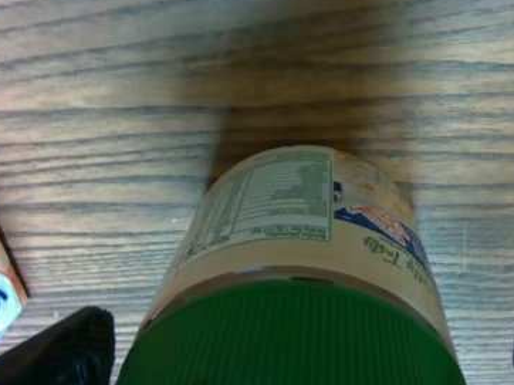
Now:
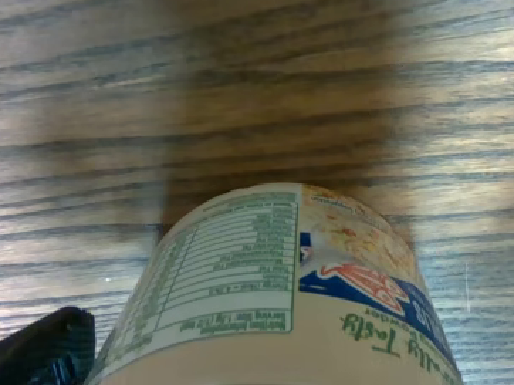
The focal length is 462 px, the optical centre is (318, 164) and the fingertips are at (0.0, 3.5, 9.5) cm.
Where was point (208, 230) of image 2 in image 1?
[262, 173]
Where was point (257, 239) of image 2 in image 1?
[302, 182]
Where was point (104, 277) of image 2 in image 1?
[171, 218]
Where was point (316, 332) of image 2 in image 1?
[346, 243]
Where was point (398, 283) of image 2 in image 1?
[402, 226]
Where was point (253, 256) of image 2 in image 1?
[300, 193]
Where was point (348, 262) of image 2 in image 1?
[368, 205]
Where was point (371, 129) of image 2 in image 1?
[395, 111]
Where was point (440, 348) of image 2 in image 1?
[428, 274]
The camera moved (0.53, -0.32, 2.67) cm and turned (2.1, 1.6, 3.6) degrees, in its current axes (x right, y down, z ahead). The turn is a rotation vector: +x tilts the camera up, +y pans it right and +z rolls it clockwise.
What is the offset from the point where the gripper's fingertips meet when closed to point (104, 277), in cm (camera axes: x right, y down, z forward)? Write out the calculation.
Same point in image 1: (171, 218)
Lens distortion: small
Corrected for the turn = (171, 218) rotated by (-2.1, -1.6, -3.6) degrees = (160, 246)
Disparity in x = 160 − 104 = 56 px
Pixels from centre = 160 − 318 = -158 px
Depth = (focal length × move right − pixels from centre × move ahead) ÷ disparity = (462 × 0.53 − (-158) × 2.67) ÷ 56 = (244.86 − (-421.86)) ÷ 56 = 666.72 ÷ 56 = 11.9 cm
Right of the camera = (x − centre x) × depth ÷ focal length = (104 − 318) × 11.9 ÷ 462 = -5.5 cm
Down from the camera = (y − centre y) × depth ÷ focal length = (277 − 164) × 11.9 ÷ 462 = 2.9 cm
From the fingertips = (right, down, depth) − fingertips = (-5.5, 2.9, 11.9) − (0.0, 3.5, 9.5) = (-5.5, -0.6, 2.4) cm
Between the fingers? no
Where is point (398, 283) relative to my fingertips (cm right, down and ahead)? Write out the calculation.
Same point in image 1: (402, 226)
Lens distortion: small
Corrected for the turn = (402, 226) rotated by (-2.1, -1.6, -3.6) degrees = (393, 238)
Disparity in y = 238 − 283 = -45 px
Pixels from centre = 238 − 164 = 74 px
Depth = (focal length × move down − pixels from centre × move ahead) ÷ disparity = (462 × (-0.32) − 74 × 2.67) ÷ (-45) = (-147.84 − 197.58) ÷ (-45) = -345.42 ÷ (-45) = 7.7 cm
Right of the camera = (x − centre x) × depth ÷ focal length = (398 − 318) × 7.7 ÷ 462 = 1.3 cm
Down from the camera = (y − centre y) × depth ÷ focal length = (283 − 164) × 7.7 ÷ 462 = 2.0 cm
From the fingertips = (right, down, depth) − fingertips = (1.3, 2.0, 7.7) − (0.0, 3.5, 9.5) = (1.3, -1.5, -1.8) cm
Between the fingers? no
